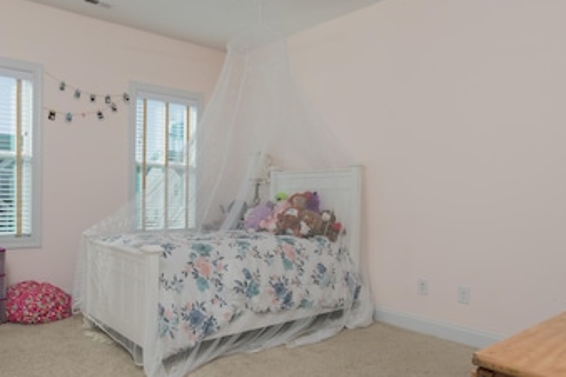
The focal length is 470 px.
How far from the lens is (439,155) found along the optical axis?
358 cm

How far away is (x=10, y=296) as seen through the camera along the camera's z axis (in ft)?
10.7

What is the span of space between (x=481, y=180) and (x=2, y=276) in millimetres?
3460

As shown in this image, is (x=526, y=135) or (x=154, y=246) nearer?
(x=154, y=246)

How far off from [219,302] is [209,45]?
306 centimetres

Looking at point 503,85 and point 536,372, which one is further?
point 503,85

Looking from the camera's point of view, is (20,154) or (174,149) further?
(174,149)

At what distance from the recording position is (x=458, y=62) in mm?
3499

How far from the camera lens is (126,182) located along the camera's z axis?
13.7 feet

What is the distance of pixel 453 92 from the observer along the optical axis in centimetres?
352

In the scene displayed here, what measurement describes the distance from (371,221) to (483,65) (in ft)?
4.49

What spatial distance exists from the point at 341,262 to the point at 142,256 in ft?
5.25

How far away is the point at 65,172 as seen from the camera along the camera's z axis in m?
3.79

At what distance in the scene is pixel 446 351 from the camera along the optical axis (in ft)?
10.5

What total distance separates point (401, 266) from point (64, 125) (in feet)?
9.79

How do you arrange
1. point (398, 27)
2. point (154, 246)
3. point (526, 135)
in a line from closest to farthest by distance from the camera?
point (154, 246) → point (526, 135) → point (398, 27)

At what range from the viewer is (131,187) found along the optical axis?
4.20m

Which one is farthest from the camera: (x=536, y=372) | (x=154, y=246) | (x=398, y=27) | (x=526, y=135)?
(x=398, y=27)

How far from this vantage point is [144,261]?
2508mm

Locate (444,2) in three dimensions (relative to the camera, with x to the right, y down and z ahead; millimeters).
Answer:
(1111, -1314, 3551)

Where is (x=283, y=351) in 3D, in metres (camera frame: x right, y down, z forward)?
(-0.02, 1.04, 2.99)

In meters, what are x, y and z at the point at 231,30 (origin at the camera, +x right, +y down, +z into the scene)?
(-0.51, -1.48, 4.40)

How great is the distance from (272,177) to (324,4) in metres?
1.50
